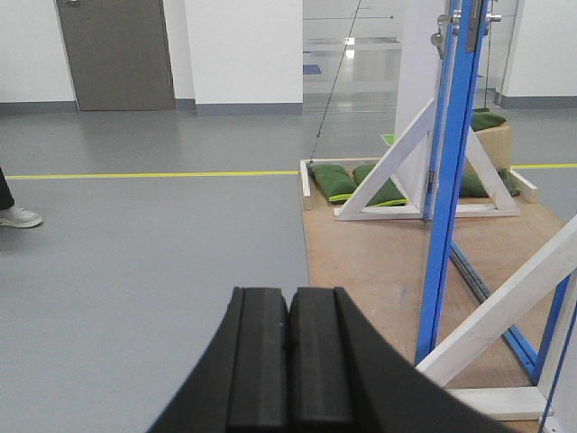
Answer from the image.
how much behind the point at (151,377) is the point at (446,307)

About 0.20 meters further away.

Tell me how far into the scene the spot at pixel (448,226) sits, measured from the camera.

0.89 meters.

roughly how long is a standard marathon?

about 42.2 kilometres

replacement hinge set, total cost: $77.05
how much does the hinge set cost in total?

$77.05

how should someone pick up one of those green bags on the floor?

grip it firmly from both sides

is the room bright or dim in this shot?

bright and evenly lit

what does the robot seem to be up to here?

it looks like it's facing a free-standing door frame, maybe to practise opening or going through a door, though that isn't certain.

